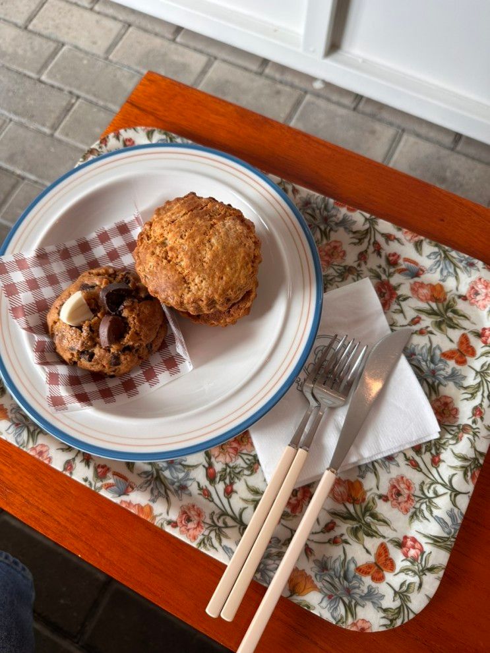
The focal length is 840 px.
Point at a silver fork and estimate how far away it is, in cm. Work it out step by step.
Position in the image: (299, 451)
Edge pixels: (224, 617), (345, 337)
Size in pixels = sqrt((345 - 224)^2 + (617 - 337)^2) = 305 px
Physical size ≈ 19.4 cm
Distance = focal length * physical size / size in pixels = 840 * 19.4 / 305 = 53.4 cm
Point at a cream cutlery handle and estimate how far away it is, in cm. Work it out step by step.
Position in the image: (263, 538)
Edge pixels: (225, 619), (304, 450)
Size in pixels = sqrt((304 - 225)^2 + (619 - 450)^2) = 187 px
Physical size ≈ 11.3 cm
Distance = focal length * physical size / size in pixels = 840 * 11.3 / 187 = 50.8 cm
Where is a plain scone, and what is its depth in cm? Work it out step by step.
Position in the image: (200, 258)
Edge pixels: (157, 208), (246, 313)
Size in pixels = sqrt((246 - 157)^2 + (313 - 208)^2) = 138 px
Physical size ≈ 8.9 cm
Distance = focal length * physical size / size in pixels = 840 * 8.9 / 138 = 54.2 cm
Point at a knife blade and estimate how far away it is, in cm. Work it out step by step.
Position in the image: (369, 389)
Edge pixels: (331, 468), (401, 329)
Size in pixels = sqrt((401 - 331)^2 + (468 - 329)^2) = 156 px
Physical size ≈ 10.4 cm
Distance = focal length * physical size / size in pixels = 840 * 10.4 / 156 = 56.0 cm
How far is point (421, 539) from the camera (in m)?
0.534
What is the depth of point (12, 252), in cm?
58.4
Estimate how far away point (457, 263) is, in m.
0.595
